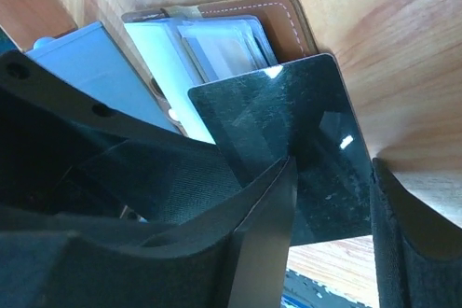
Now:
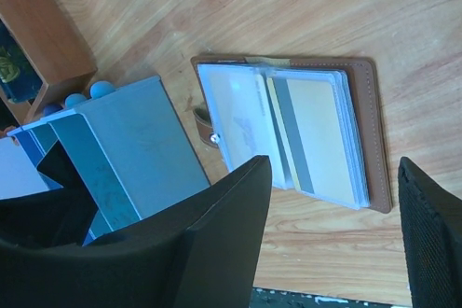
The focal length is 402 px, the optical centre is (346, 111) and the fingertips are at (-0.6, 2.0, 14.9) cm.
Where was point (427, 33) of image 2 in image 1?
out of view
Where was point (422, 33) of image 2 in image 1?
out of view
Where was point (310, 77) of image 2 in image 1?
[218, 31]
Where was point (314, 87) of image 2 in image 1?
[225, 45]
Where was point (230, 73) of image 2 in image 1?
[151, 33]
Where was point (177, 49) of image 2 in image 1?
out of view
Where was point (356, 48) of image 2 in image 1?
out of view
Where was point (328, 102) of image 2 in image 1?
[243, 64]
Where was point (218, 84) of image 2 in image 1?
[146, 47]
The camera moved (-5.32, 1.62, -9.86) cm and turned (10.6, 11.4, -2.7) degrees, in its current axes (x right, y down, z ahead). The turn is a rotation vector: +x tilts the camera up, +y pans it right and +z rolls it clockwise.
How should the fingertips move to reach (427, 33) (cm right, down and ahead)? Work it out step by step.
Match in image 1: out of view, so can't triangulate
Depth ≈ 19.7 cm
Right of the camera = (x − centre x) × depth / focal length = (427 − 346) × 19.7 / 402 = 4.0 cm
Down from the camera = (y − centre y) × depth / focal length = (33 − 111) × 19.7 / 402 = -3.8 cm
Offset = (right, down, depth) − fingertips = (4.0, -3.8, 19.7) − (-0.6, 2.0, 14.9) = (4.6, -5.8, 4.8) cm
Is that point where the fingertips would close? no
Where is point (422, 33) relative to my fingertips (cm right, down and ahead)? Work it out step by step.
Match in image 1: out of view, so can't triangulate
Depth ≈ 19.9 cm
Right of the camera = (x − centre x) × depth / focal length = (422 − 346) × 19.9 / 402 = 3.8 cm
Down from the camera = (y − centre y) × depth / focal length = (33 − 111) × 19.9 / 402 = -3.9 cm
Offset = (right, down, depth) − fingertips = (3.8, -3.9, 19.9) − (-0.6, 2.0, 14.9) = (4.4, -5.9, 5.0) cm
Is that point where the fingertips would close? no
